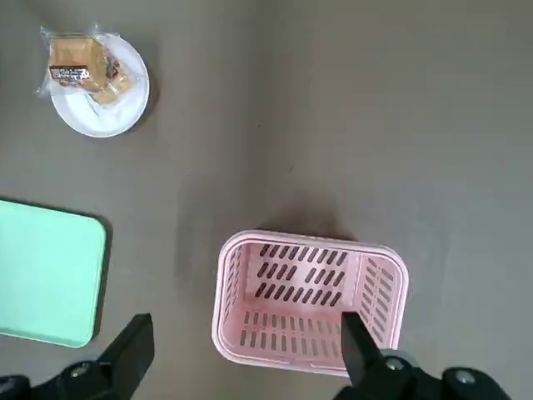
Input: Moving sideways at a steady speed, the white plate located at [95, 121] would exit the picture slowest by heading which way, right or left?
Output: right
Input: Gust hitting the white plate located at [95, 121] on its outward-facing side: would it move right or left in the photo?
Output: right
